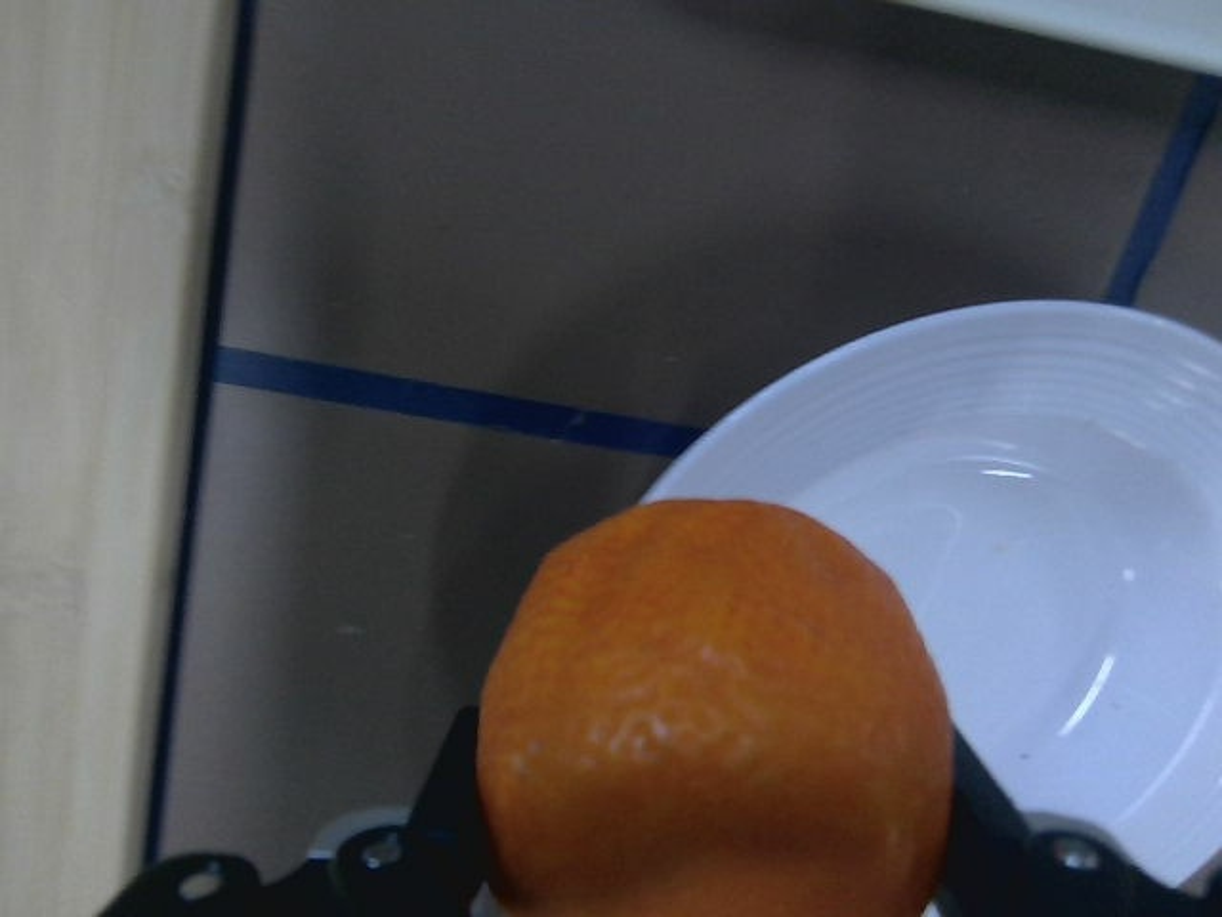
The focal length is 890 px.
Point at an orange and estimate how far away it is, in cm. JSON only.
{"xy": [715, 721], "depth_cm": 11.8}
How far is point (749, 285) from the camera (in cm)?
23.7
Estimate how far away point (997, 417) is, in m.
0.23
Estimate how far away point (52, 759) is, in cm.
26.6
